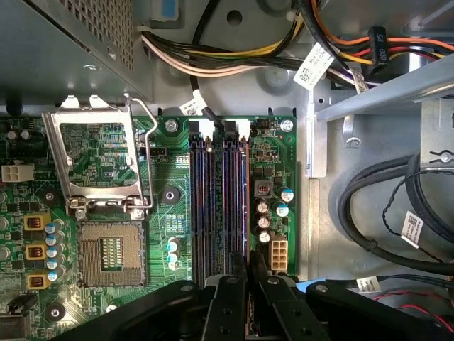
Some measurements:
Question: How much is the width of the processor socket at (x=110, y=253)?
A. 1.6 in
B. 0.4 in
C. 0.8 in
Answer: A

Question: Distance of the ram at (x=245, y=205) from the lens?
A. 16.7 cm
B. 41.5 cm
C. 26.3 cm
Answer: A

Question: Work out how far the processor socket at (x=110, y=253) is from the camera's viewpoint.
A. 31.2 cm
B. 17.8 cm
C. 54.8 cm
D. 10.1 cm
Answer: B

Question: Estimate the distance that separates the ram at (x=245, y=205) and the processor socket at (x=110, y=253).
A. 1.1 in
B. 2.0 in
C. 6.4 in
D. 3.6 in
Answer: D

